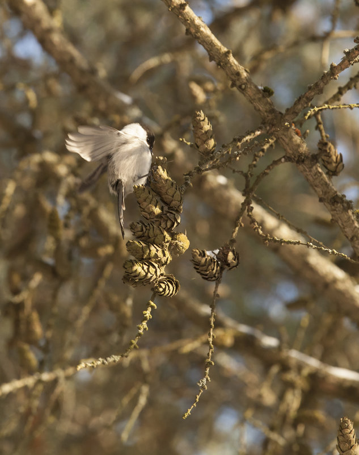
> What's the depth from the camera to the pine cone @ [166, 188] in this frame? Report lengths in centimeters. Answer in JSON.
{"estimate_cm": 35.6}
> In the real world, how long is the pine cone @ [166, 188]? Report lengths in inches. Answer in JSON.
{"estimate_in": 1.1}
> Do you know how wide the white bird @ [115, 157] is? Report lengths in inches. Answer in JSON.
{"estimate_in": 2.4}
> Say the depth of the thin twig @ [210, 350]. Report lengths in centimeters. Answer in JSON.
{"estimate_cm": 34.4}
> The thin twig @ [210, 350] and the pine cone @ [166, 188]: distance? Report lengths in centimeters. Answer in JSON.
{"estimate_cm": 8.4}
